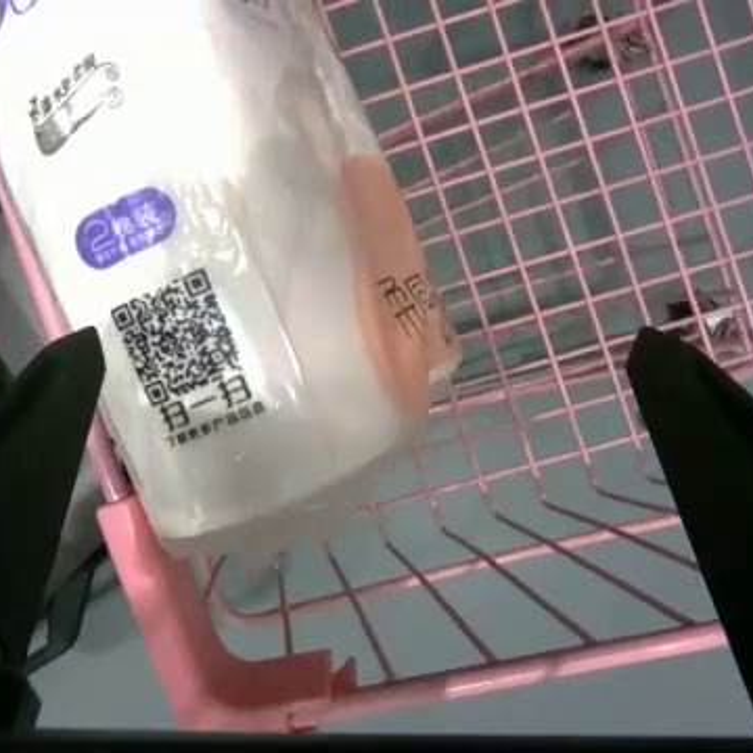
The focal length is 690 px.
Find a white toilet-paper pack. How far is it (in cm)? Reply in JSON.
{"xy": [174, 132], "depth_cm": 17.2}
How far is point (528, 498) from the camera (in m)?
0.89
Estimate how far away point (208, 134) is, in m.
0.17
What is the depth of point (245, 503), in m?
0.18
